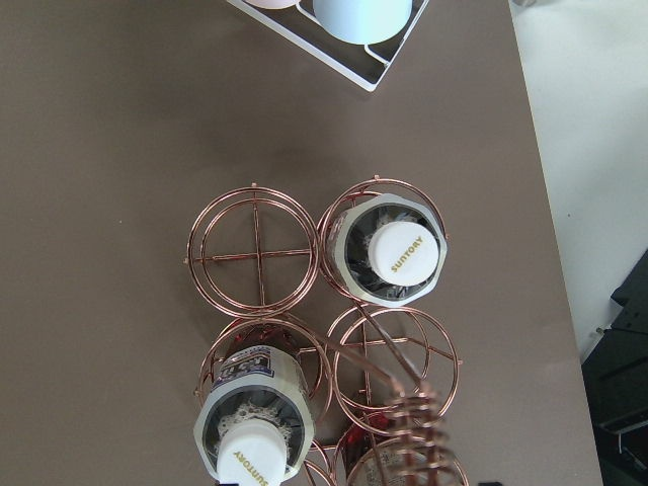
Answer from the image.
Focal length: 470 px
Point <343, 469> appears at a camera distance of 420 mm.
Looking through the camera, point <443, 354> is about 433 mm away.
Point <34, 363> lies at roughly 398 mm from the camera.
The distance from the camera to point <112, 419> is 403 mm.
